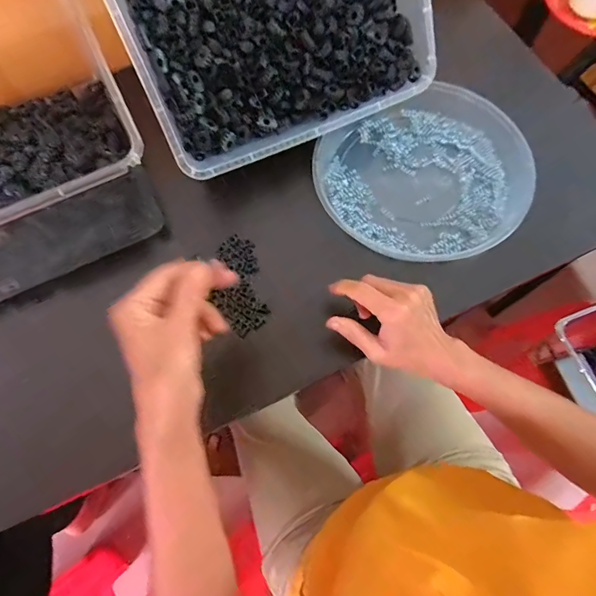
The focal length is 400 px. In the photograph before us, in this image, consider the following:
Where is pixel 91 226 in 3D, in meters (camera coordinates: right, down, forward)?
(-0.221, -0.077, 0.431)

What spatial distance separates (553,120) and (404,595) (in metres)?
0.58

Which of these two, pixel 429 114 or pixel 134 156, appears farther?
pixel 429 114

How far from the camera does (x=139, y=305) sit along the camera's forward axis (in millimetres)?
289

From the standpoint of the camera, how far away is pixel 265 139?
447 millimetres

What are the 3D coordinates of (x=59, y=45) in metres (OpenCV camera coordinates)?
(-0.293, -0.310, 0.495)

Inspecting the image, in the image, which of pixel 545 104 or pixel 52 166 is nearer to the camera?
pixel 52 166

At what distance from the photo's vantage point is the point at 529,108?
22.16 inches

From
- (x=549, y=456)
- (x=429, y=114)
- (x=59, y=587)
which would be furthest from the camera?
(x=59, y=587)

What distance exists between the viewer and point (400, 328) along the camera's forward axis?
0.36 meters

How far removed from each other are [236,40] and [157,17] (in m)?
0.08

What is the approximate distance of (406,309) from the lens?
353mm

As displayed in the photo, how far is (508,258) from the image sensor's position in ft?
2.34

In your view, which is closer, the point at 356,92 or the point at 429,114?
the point at 356,92

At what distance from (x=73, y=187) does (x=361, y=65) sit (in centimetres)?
31.3

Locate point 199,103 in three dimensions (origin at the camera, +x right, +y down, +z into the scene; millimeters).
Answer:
(-102, -202, 419)

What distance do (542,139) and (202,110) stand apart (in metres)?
0.47

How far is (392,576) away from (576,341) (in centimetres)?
61.5

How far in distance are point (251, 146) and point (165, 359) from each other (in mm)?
263

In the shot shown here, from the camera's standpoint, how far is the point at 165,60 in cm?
40.4

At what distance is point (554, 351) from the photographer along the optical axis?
640mm

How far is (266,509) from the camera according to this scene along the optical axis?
55.2 cm

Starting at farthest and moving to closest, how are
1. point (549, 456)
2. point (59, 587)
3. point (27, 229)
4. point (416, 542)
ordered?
point (59, 587) > point (27, 229) > point (549, 456) > point (416, 542)
